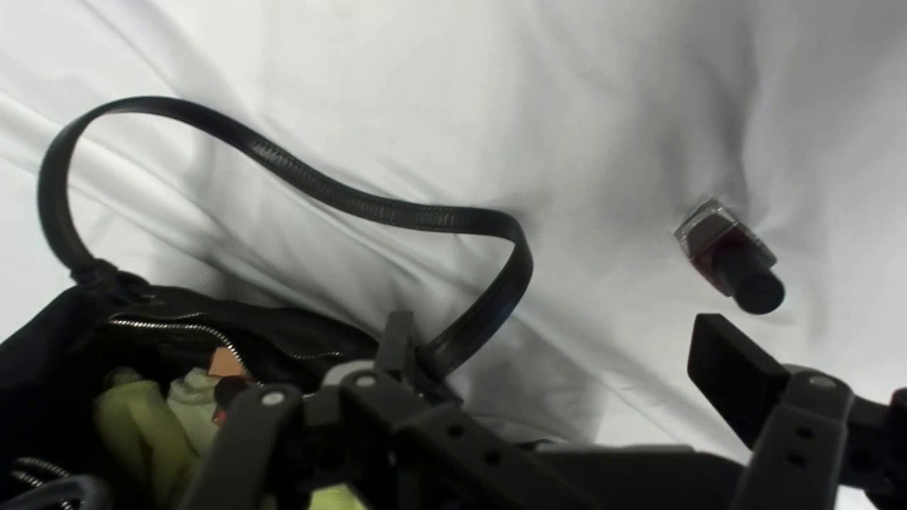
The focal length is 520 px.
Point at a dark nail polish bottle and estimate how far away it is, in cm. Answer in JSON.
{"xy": [730, 255], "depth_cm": 22.2}
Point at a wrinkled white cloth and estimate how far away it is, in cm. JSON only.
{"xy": [602, 142], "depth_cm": 26.6}
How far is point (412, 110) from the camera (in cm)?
28.0
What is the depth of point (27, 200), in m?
0.355
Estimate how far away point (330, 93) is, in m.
0.287
